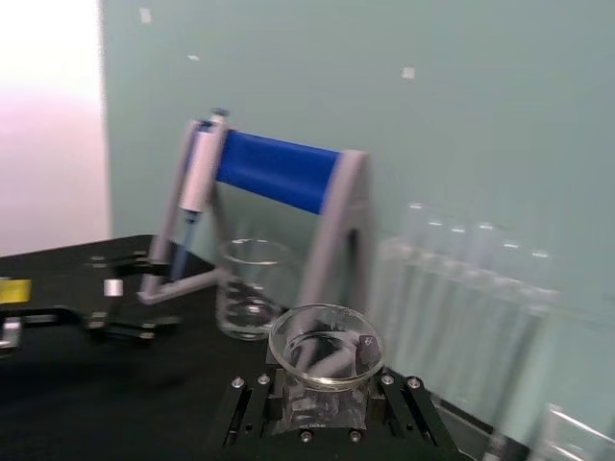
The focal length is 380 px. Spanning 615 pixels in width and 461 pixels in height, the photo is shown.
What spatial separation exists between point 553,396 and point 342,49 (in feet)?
1.47

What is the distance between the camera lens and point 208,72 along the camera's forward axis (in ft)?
2.14

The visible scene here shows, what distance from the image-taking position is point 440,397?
45.0 cm

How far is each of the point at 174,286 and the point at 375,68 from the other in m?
0.43

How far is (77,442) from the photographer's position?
13.18 inches

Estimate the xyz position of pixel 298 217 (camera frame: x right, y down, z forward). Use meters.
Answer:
(-0.010, -0.020, 0.565)

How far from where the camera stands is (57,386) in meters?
0.39

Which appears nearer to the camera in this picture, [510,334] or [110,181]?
[510,334]

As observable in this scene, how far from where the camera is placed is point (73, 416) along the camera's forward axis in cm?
35.9

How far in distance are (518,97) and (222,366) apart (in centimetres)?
42.6

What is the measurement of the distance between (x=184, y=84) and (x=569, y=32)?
0.60 meters

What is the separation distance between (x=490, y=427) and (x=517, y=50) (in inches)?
15.29

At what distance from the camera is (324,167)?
397 mm

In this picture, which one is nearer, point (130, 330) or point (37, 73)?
point (130, 330)

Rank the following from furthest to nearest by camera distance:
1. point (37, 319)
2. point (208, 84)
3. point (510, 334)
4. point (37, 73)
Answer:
point (37, 73), point (208, 84), point (510, 334), point (37, 319)

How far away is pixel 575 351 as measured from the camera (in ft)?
1.15

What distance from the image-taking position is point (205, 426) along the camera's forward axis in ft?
1.20

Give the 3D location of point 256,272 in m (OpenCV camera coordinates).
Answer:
(-0.062, 0.053, 0.480)

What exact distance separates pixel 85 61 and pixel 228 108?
0.51 metres

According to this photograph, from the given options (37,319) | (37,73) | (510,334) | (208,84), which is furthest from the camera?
(37,73)

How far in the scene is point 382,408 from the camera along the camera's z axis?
13.8 cm

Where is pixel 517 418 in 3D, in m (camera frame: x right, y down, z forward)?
(0.224, 0.198, 0.395)
